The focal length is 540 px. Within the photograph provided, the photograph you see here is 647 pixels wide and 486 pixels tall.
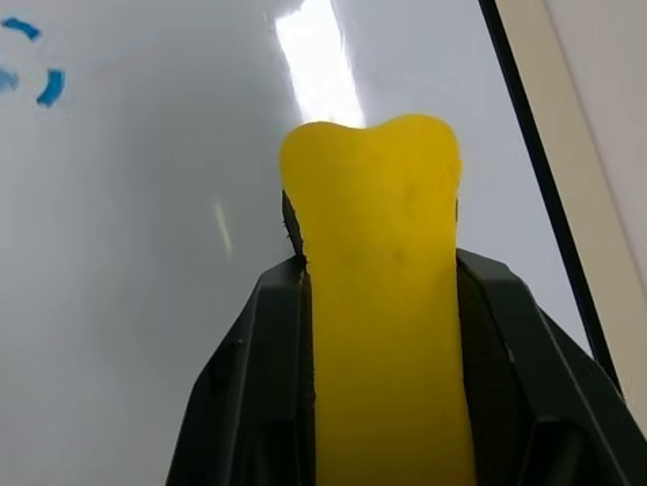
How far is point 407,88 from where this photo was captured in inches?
5.69

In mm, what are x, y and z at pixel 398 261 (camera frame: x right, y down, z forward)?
(12, 3, 88)

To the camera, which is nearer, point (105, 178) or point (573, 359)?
point (573, 359)

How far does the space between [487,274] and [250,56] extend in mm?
93

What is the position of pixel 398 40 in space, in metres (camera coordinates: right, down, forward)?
(0.021, -0.056, 0.146)

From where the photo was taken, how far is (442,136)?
3.71 inches

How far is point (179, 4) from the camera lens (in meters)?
0.144

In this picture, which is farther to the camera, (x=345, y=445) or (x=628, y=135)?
(x=628, y=135)

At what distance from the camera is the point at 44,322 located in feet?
0.435

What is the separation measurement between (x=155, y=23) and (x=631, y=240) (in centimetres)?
14.8

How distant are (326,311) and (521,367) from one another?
1.21 inches

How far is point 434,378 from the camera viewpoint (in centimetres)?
8.3

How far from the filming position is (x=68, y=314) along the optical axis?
0.133 metres

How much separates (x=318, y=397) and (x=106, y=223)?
8.2 centimetres

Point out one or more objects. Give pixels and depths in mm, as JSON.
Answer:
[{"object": "eraser", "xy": [380, 348], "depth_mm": 84}]

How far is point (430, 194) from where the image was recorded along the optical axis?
0.091 m

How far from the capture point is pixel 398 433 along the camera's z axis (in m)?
0.081
